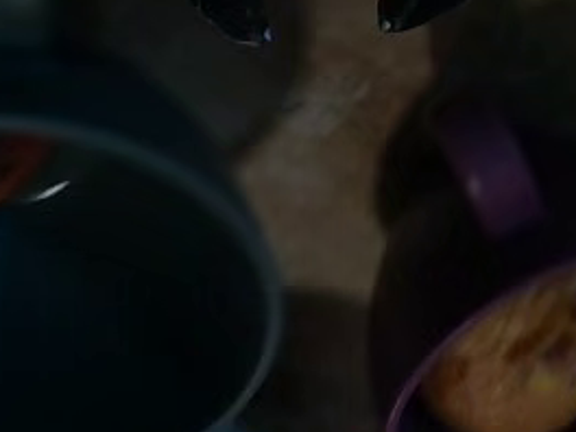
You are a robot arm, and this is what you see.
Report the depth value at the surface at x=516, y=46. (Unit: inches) 8.3 in
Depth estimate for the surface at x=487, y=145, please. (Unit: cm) 16.6 cm
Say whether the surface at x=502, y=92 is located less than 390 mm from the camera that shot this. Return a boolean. true
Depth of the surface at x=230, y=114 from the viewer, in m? 0.206 m
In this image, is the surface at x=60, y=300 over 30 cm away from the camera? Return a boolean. false
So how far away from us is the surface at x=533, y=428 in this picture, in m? 0.219 m
